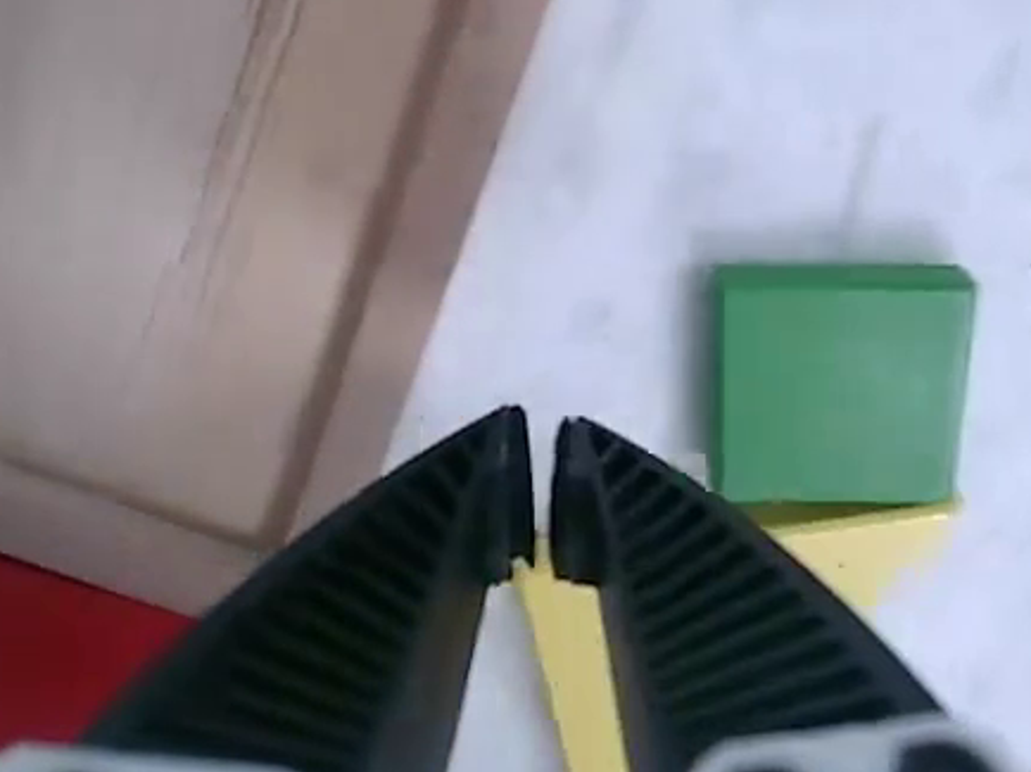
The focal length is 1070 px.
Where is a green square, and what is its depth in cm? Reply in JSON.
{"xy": [839, 359], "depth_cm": 15.3}
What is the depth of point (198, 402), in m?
0.168
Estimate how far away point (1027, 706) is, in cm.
18.2
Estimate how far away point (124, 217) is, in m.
0.158
